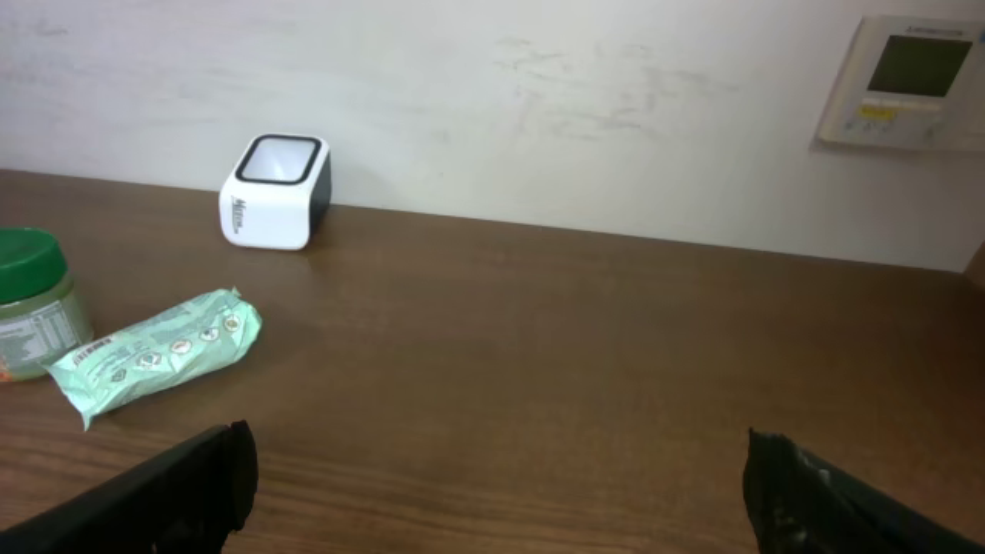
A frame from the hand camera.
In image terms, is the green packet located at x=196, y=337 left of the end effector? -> Yep
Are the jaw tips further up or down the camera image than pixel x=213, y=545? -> Up
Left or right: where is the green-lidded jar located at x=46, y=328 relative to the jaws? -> Left
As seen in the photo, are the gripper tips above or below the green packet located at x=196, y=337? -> Below
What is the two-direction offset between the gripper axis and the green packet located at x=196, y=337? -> 198 mm left, then 105 mm down
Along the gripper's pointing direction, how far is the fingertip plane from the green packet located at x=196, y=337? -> 213 mm
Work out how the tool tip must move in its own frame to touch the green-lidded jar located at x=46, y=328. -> 288 mm left, then 94 mm down, then 204 mm forward
